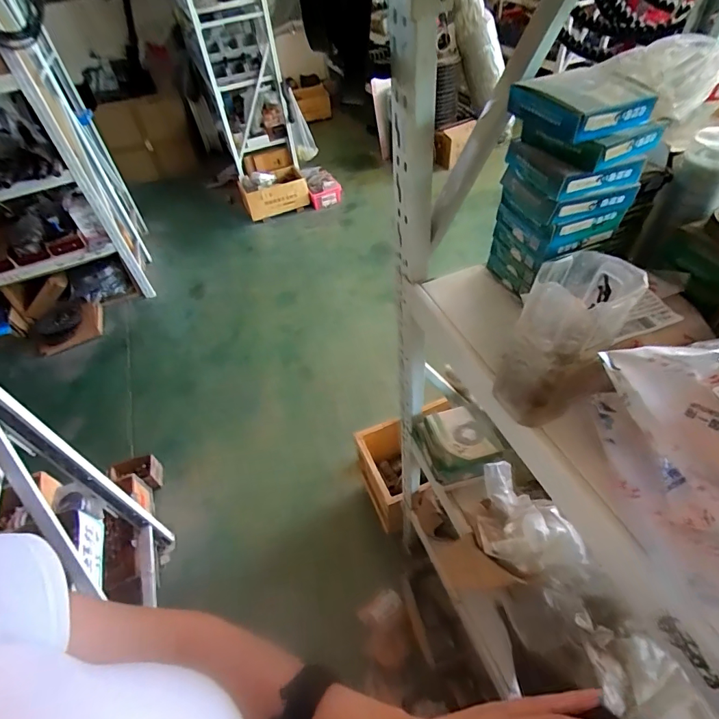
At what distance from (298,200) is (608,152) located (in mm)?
2594

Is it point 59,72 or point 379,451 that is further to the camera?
point 59,72

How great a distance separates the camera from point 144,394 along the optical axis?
5.968ft

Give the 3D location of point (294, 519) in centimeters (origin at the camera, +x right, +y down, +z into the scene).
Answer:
(-23.2, 57.3, 151.0)

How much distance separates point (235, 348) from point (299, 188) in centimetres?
120.4

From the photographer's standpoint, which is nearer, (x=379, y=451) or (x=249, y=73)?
(x=379, y=451)

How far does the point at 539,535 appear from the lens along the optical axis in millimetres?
520

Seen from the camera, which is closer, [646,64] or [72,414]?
[646,64]

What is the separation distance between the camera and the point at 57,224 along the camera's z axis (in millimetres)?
1805

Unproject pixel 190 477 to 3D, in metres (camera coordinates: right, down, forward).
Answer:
(-0.648, 0.452, 1.612)

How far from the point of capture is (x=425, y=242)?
0.530 meters

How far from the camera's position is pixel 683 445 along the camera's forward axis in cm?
25.8

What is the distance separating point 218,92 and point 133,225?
2.928 feet

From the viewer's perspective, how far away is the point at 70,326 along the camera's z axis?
195.7 cm

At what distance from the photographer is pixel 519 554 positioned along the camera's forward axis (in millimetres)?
553

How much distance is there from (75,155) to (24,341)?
830 millimetres

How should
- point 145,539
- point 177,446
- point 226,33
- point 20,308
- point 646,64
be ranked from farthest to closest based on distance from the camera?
1. point 226,33
2. point 20,308
3. point 177,446
4. point 145,539
5. point 646,64

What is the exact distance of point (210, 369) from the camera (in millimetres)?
1948

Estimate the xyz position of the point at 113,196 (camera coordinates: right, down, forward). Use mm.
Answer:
(-1222, -811, 2093)

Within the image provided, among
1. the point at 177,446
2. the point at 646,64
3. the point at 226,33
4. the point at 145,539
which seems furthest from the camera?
the point at 226,33

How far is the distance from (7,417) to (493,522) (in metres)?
0.935

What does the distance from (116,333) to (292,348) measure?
33.58 inches

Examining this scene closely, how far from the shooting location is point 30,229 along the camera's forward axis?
1701 mm
